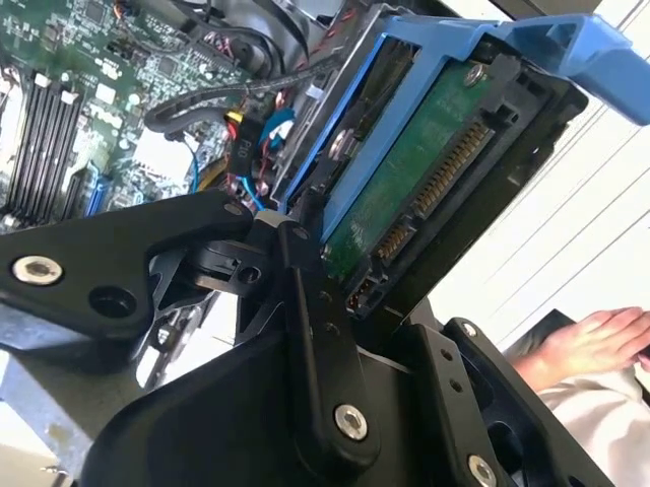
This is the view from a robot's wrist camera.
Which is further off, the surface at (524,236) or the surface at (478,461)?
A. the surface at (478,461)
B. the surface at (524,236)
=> B
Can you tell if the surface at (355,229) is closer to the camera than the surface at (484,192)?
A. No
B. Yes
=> A
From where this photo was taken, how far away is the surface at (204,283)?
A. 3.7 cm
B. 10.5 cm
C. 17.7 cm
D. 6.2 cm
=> B
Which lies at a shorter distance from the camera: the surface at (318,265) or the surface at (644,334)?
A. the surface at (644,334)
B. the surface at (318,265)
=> B
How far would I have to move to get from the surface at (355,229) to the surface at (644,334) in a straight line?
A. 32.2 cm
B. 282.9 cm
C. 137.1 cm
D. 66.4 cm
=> D
